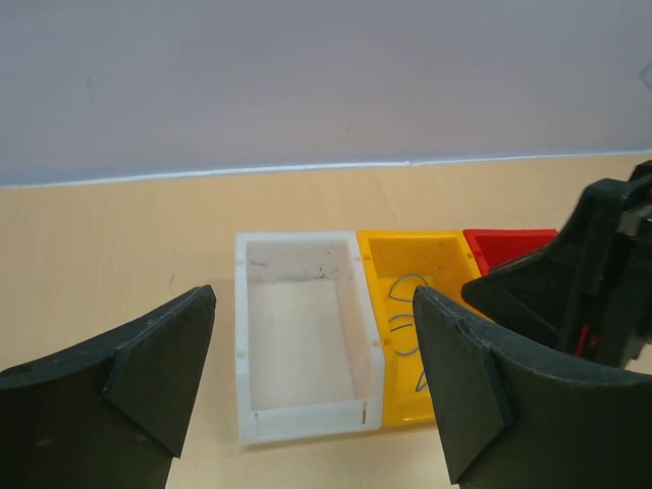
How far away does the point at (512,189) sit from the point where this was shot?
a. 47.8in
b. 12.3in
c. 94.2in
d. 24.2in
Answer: d
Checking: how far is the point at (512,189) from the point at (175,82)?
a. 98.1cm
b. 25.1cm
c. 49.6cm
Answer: c
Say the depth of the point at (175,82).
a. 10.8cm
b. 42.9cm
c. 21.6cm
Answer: b
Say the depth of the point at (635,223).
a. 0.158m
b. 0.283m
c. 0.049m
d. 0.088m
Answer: a
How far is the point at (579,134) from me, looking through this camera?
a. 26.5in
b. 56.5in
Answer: a
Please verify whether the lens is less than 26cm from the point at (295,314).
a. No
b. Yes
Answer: a
